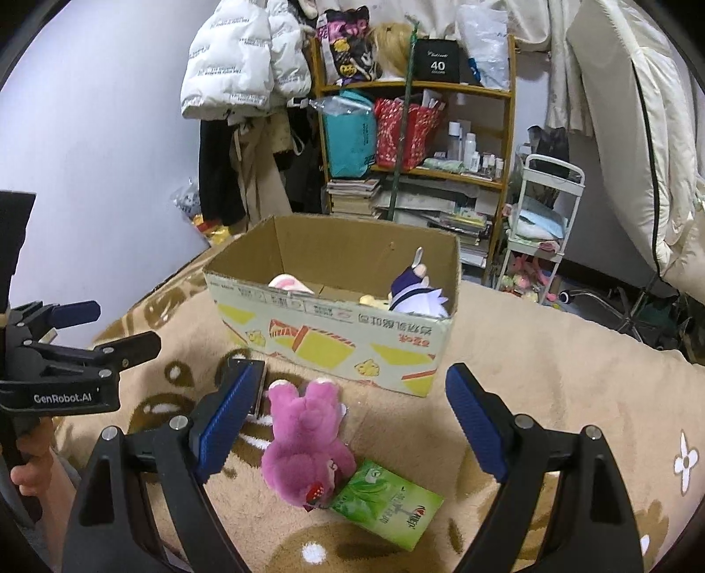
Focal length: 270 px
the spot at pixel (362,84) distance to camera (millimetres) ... 743
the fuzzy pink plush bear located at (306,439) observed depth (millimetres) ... 186
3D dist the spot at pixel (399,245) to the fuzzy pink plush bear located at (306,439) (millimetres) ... 233
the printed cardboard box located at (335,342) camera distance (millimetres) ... 239
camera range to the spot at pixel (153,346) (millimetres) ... 141
